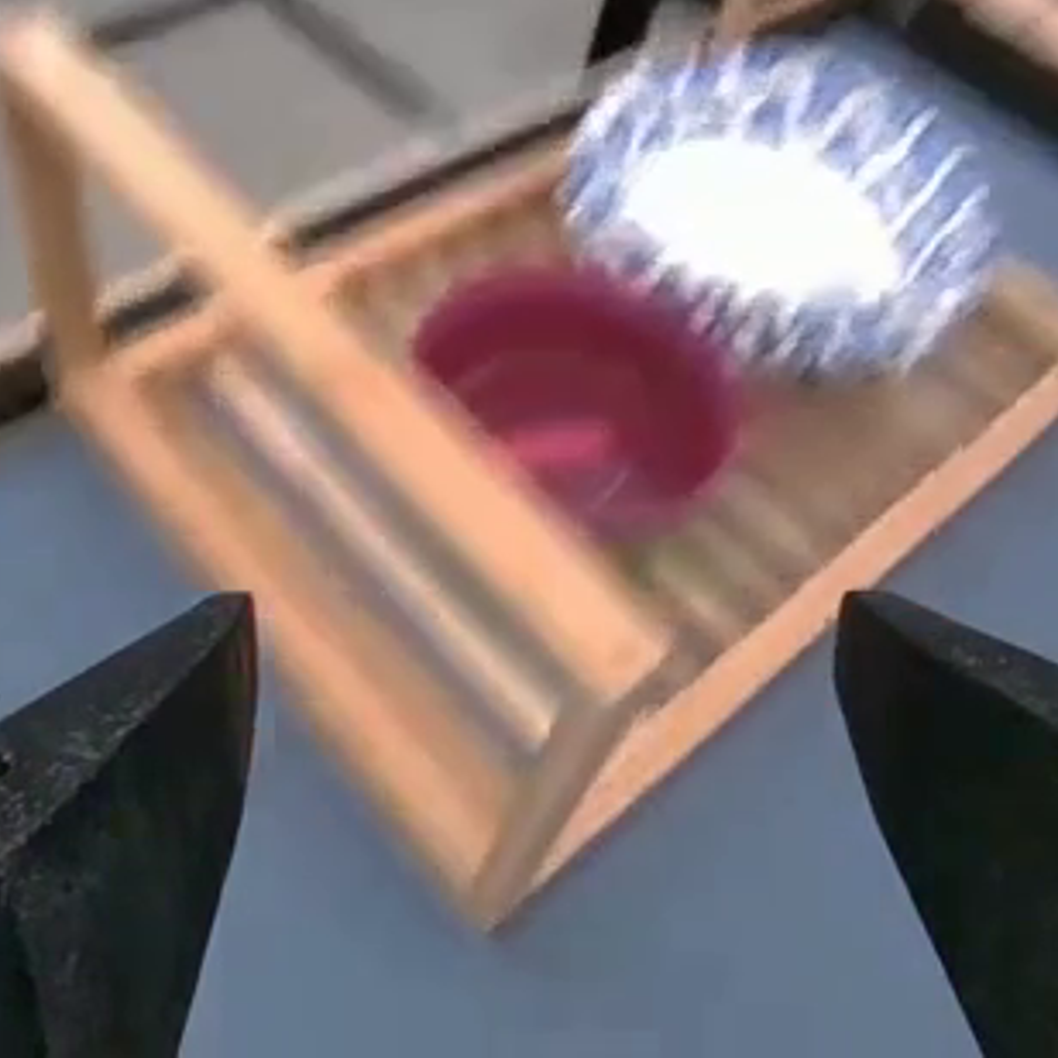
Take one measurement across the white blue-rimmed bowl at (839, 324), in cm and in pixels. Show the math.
Actual size ≈ 19.0 cm
Edge pixels: (612, 87), (961, 314)
Size in pixels = √((961 - 612)² + (314 - 87)²) = 416 px
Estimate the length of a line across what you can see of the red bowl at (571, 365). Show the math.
Actual size ≈ 11.8 cm
Edge pixels: (485, 275), (704, 494)
Size in pixels = √((704 - 485)² + (494 - 275)²) = 310 px
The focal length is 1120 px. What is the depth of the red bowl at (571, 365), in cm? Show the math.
Distance = focal length × actual size / size in pixels = 1120 × 11.8 / 310 = 42.6 cm
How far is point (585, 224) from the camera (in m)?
0.474
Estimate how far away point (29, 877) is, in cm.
6.0
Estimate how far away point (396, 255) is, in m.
0.507
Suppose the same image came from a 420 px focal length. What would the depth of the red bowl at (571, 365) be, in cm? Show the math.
Distance = focal length × actual size / size in pixels = 420 × 11.8 / 310 = 16.0 cm
